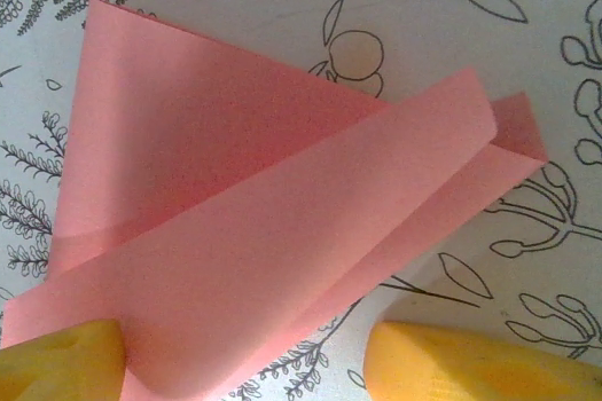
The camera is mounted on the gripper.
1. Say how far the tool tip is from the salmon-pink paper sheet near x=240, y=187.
About 1.3 in.
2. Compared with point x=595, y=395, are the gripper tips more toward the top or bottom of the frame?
Top.
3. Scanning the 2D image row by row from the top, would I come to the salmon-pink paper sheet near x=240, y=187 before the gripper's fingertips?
Yes.
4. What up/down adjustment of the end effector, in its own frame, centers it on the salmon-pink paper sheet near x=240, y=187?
1.3 in up.
